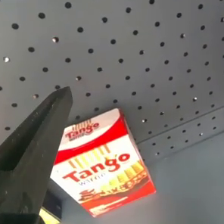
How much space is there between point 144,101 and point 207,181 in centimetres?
15.1

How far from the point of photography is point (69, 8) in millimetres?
235

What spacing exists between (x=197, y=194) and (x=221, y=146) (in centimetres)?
9.0

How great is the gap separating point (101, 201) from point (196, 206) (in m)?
0.129

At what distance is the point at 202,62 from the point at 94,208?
9.67 inches

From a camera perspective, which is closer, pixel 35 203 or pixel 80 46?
pixel 35 203

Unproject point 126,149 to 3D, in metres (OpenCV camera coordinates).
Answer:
(0.018, 0.043, 0.286)

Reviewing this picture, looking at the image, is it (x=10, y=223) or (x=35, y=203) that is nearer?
(x=10, y=223)

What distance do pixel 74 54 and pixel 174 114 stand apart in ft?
0.535

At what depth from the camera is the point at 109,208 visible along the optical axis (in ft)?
1.181

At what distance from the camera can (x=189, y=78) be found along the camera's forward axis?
31.2 centimetres

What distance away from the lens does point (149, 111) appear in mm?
333

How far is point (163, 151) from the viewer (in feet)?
1.268

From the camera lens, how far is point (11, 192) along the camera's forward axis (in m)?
0.079

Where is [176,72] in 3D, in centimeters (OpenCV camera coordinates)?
(8.1, -4.9, 30.3)

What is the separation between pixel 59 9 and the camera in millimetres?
233

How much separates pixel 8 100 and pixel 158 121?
18.9 cm

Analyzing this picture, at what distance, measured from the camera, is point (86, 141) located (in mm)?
281

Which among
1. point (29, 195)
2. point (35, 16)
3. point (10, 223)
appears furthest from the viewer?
point (35, 16)

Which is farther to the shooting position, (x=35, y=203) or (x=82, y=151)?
(x=82, y=151)

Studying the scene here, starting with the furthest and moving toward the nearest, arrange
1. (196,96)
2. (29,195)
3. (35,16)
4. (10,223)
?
(196,96), (35,16), (29,195), (10,223)

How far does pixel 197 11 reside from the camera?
10.09 inches

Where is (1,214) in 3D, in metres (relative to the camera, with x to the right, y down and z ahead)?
(-0.029, 0.027, 0.070)
